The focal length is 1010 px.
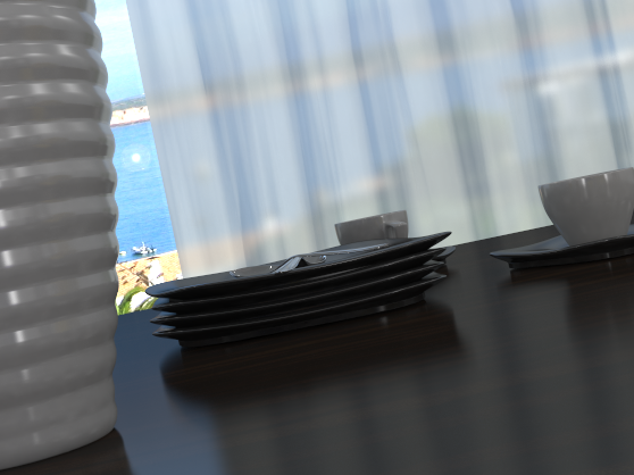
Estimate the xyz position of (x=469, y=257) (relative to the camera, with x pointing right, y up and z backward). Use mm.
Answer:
(168, -22, -1137)

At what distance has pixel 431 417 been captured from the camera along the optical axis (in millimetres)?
364

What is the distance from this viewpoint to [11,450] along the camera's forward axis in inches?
16.2

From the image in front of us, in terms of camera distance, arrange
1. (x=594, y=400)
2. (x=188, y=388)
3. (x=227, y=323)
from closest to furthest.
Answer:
(x=594, y=400), (x=188, y=388), (x=227, y=323)

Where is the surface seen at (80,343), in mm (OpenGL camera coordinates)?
(-102, -46, -427)

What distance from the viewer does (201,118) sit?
138 inches

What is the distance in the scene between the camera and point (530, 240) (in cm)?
123

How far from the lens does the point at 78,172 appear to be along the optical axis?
1.38ft

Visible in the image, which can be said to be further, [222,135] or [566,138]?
[566,138]

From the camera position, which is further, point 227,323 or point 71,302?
point 227,323

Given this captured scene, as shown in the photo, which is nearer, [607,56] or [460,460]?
[460,460]

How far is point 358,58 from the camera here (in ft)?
11.8

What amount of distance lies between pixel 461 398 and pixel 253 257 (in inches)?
124

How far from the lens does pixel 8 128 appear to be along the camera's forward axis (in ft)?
1.30

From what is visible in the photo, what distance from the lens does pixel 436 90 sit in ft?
11.9

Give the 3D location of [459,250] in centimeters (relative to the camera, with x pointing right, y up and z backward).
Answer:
(18, -2, -130)

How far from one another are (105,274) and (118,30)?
338cm

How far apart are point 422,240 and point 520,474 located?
1.53 ft

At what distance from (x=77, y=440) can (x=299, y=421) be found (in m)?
0.10

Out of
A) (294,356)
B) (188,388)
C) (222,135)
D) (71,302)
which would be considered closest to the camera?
(71,302)

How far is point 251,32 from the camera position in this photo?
11.7 ft

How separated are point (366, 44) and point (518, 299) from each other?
10.0 ft

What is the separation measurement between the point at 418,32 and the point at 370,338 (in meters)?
3.14
